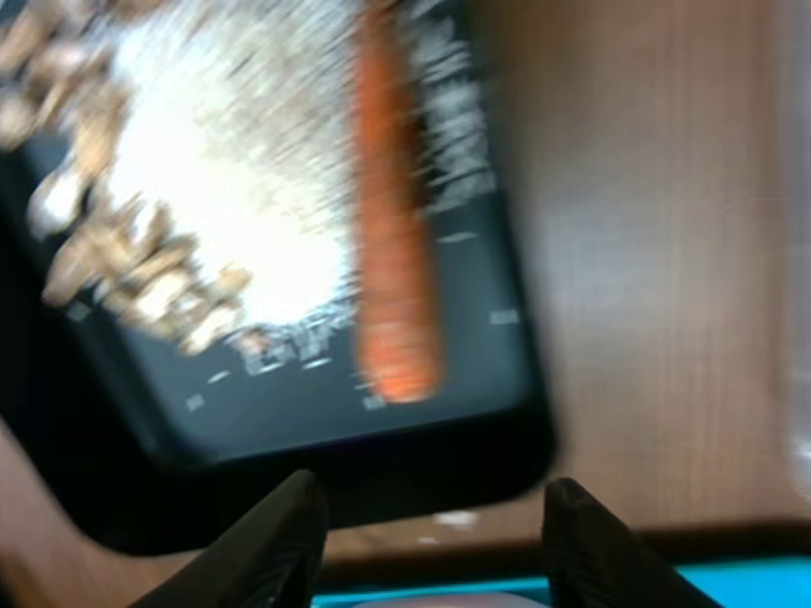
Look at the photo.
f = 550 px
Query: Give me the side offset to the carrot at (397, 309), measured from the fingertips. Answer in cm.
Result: Left by 1.2 centimetres.
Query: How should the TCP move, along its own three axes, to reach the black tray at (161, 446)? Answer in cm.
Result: Left by 11.9 centimetres, then down by 8.6 centimetres, then forward by 11.4 centimetres.
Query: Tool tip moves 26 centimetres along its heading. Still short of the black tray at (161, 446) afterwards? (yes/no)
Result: No.
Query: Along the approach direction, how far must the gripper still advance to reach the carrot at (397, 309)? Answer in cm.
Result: About 8.5 centimetres.
